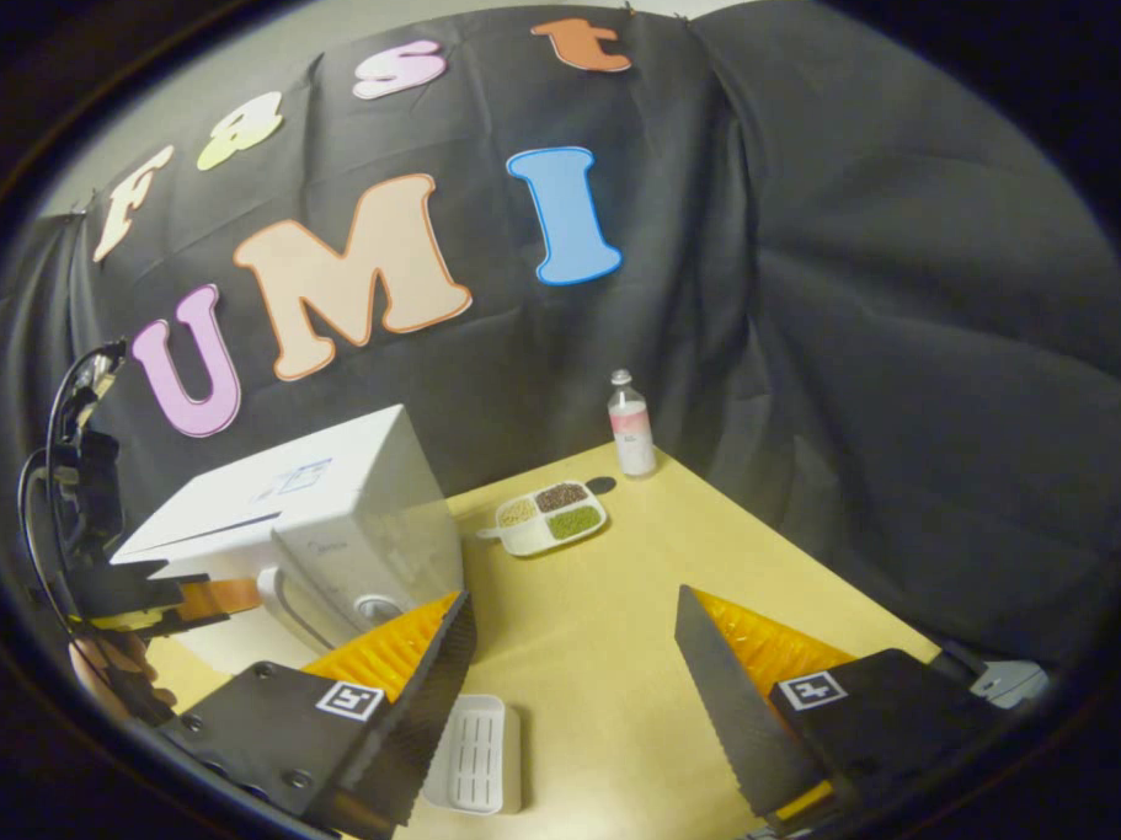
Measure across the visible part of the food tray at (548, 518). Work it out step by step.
Actual span ~ 17.1 cm
Edge pixels: (491, 538), (599, 500)
Span in the image = sqrt((599 - 491)**2 + (538 - 500)**2) = 114 px
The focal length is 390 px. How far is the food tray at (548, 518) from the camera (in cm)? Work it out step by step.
Depth = focal length * actual span / span in the image = 390 * 17.1 / 114 = 58.5 cm
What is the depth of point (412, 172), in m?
0.472
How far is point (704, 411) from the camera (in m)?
0.796
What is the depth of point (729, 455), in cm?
83.8
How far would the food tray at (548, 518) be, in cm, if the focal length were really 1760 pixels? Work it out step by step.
Depth = focal length * actual span / span in the image = 1760 * 17.1 / 114 = 264.0 cm
